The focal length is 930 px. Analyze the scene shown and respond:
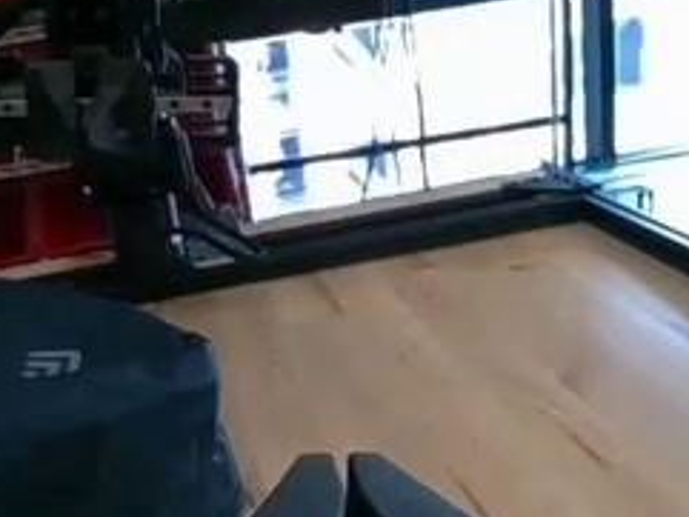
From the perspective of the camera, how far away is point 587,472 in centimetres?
43.5

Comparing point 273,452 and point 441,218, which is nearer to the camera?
point 273,452

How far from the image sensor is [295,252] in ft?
2.517

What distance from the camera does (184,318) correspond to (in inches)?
27.62

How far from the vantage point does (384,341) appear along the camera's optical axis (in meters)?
0.612

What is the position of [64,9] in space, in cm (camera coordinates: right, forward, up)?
(-17.4, 57.2, 15.3)

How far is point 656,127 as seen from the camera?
316.2 cm

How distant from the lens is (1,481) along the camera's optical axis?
1.066 ft

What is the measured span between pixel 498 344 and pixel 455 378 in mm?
55

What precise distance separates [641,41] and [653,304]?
104.38 inches

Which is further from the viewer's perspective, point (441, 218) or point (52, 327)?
point (441, 218)

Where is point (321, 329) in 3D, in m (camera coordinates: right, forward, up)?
(-0.017, 0.642, -0.050)

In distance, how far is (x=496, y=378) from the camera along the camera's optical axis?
539 millimetres

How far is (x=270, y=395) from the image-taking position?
1.801 feet

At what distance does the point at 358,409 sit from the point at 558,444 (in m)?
0.114

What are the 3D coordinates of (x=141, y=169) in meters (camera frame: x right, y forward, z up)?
(-0.155, 0.700, 0.067)

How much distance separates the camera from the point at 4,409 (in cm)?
35.2

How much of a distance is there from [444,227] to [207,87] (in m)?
0.276

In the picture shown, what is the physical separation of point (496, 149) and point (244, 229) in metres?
2.361

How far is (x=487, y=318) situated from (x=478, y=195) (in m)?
0.240
